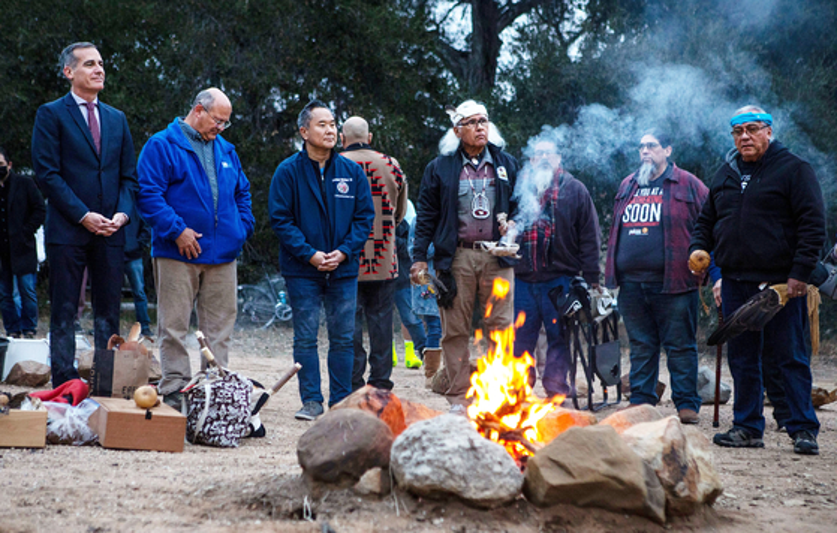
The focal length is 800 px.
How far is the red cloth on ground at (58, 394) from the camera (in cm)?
468.0
